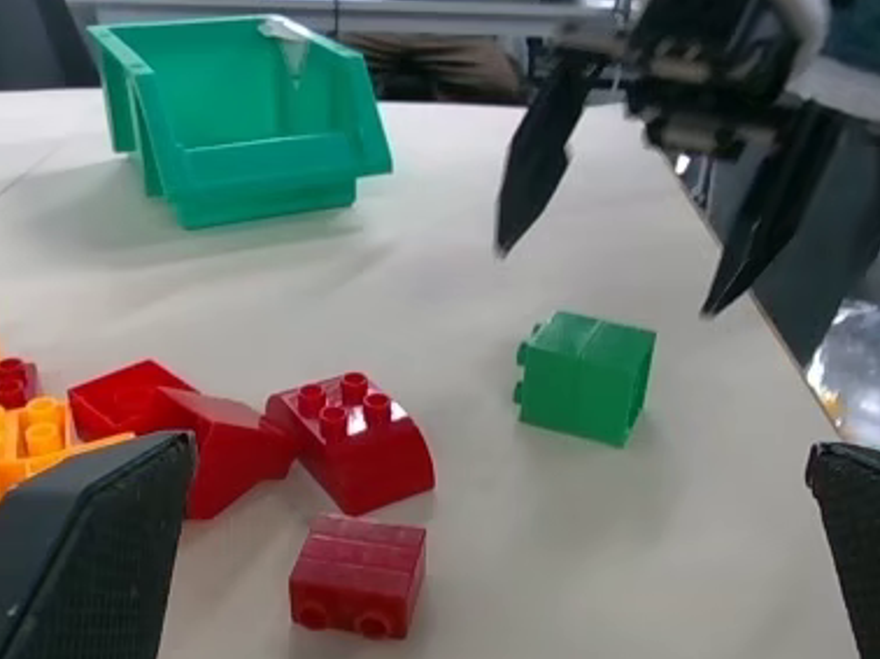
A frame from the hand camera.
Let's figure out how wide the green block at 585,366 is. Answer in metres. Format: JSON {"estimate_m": 0.044}
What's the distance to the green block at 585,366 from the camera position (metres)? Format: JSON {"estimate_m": 0.305}
